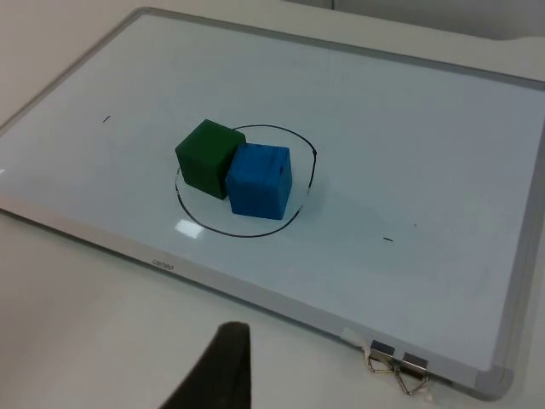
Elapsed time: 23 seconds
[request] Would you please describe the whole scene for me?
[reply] A whiteboard with a grey frame lies flat on a pale surface, with a dark circle and a few short marks drawn on it. A green cube and a blue cube rest next to each other at the circle, and a metal clip is attached to the board's near edge. A dark shape, likely part of the gripper, shows at the bottom of the view.
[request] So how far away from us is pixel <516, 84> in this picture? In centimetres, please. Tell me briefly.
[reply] The distance from the camera to pixel <516, 84> is 60.2 centimetres.
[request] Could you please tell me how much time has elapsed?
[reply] The elapsed time is 23 seconds.
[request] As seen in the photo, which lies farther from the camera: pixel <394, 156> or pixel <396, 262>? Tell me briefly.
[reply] Depth comparison of pixel <394, 156> and pixel <396, 262>: the farther is pixel <394, 156>.
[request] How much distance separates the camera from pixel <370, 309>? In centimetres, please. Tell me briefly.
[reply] The range from the camera to pixel <370, 309> is 42.3 centimetres.
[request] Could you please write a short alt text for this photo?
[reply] A green cube and a blue cube sit side by side on a whiteboard with a hand-drawn circle.
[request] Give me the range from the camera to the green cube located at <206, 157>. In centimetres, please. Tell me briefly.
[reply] The estimated depth of the green cube located at <206, 157> from the camera is 48.3 centimetres.
